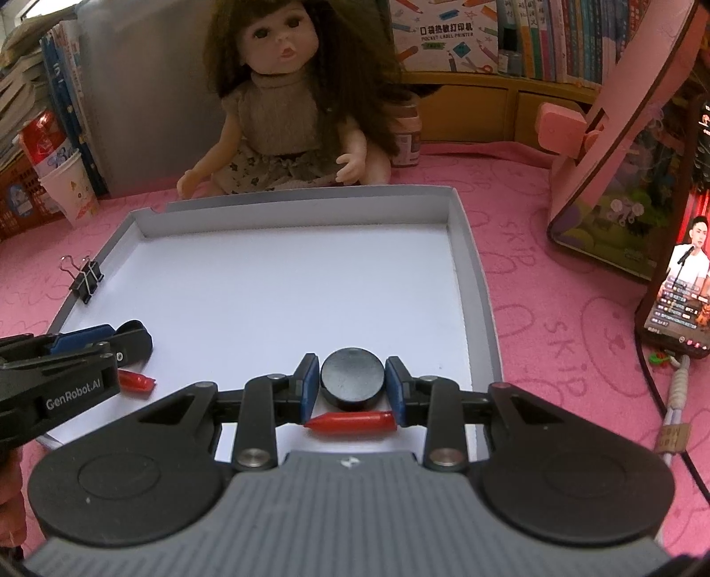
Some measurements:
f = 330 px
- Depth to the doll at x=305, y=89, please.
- 0.252 meters.
